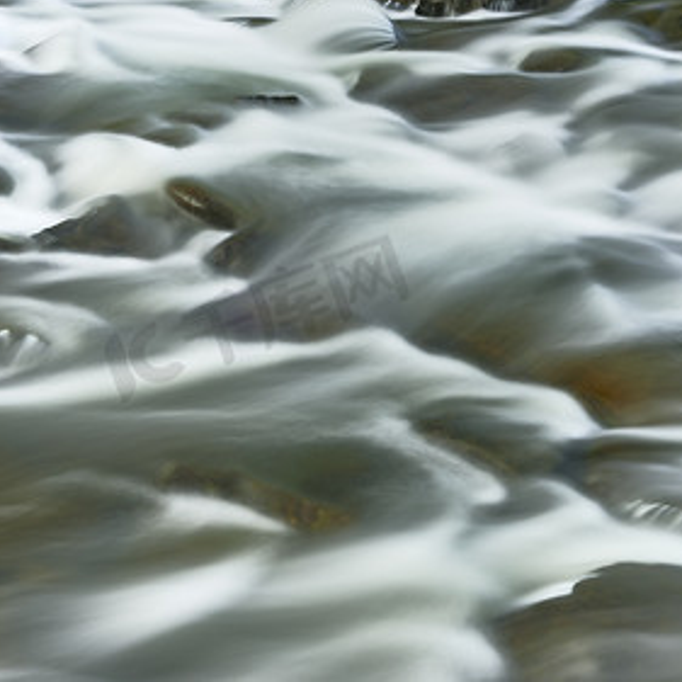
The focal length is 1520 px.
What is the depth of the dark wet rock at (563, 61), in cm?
726.6
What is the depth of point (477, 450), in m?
3.68
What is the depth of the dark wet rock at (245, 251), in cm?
512.5
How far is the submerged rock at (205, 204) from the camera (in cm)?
546.1
